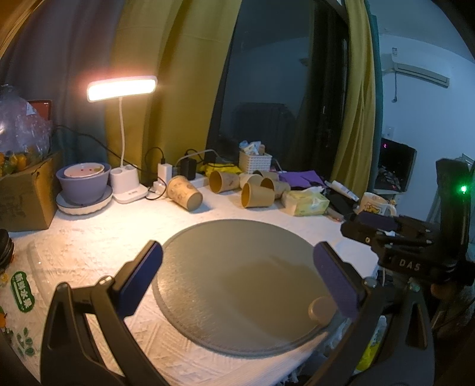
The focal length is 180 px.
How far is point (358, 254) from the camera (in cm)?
33.8
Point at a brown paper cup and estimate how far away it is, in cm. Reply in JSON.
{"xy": [180, 189], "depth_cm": 44.2}
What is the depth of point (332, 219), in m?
0.491
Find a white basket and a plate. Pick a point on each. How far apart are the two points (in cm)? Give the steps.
White basket: pixel (249, 164), depth ≈ 64.5 cm
Plate: pixel (88, 210), depth ≈ 32.0 cm
Gap in the image plane ≈ 42.2 cm
Depth gap = 64.5 − 32.0 = 32.5 cm
Total distance = √(gap in the image plane² + depth gap²) = √(42.2² + 32.5²) = 53.3 cm
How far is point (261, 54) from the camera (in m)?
0.693
